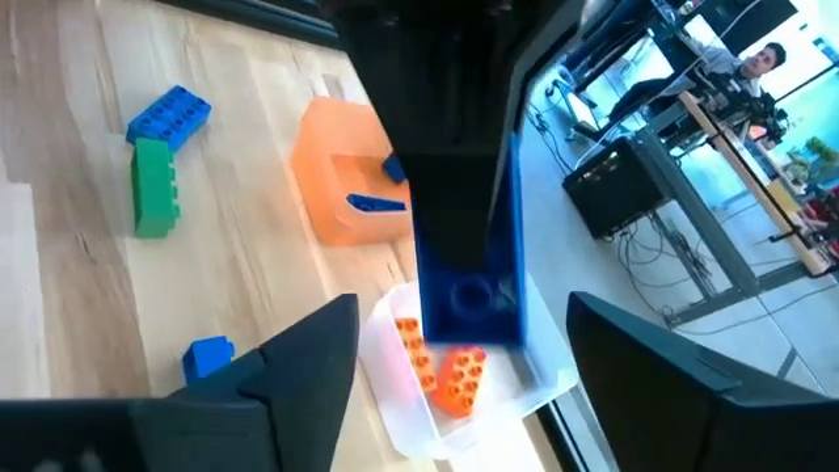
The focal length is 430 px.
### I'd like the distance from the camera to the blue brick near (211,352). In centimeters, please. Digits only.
25.5

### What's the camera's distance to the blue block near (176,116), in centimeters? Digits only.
33.5

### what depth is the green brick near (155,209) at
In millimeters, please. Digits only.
278

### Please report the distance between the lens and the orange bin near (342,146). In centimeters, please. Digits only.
44.4

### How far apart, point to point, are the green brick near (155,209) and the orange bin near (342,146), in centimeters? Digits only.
20.4

